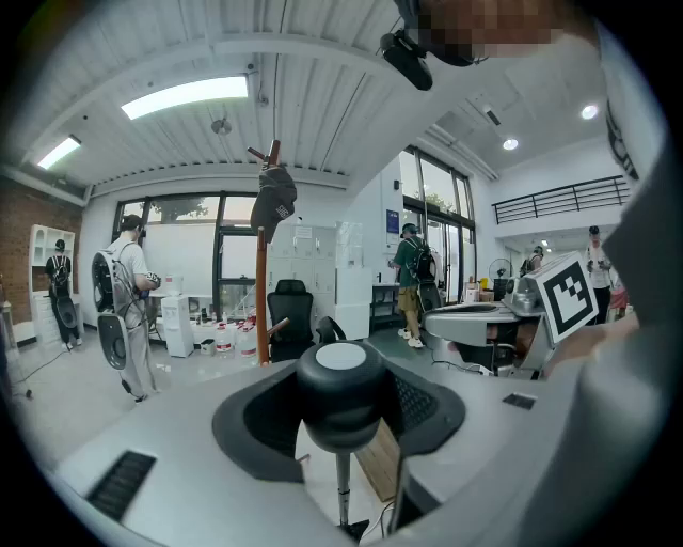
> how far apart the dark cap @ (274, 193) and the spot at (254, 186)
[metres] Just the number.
2.59
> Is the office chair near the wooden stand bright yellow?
No, it's black.
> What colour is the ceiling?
The ceiling is white.
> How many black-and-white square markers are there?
One.
